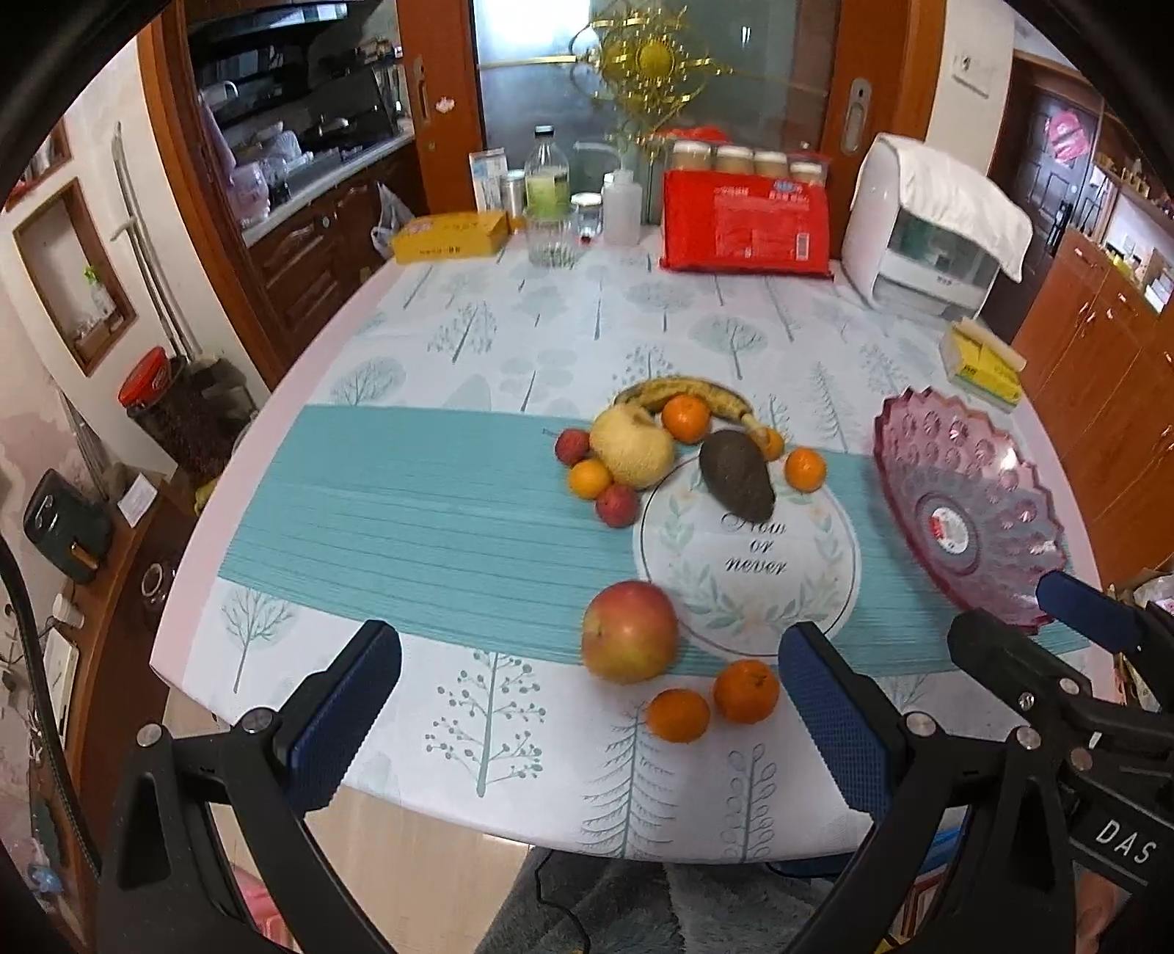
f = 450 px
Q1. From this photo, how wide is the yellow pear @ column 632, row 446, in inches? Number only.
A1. 2.8

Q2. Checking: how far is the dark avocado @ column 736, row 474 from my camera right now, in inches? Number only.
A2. 13.2

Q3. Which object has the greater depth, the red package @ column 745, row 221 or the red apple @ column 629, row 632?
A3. red package

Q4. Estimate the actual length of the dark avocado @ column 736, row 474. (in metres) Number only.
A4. 0.078

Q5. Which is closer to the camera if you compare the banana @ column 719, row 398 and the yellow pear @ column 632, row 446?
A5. yellow pear

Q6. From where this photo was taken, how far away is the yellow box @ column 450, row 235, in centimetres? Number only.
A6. 61.1

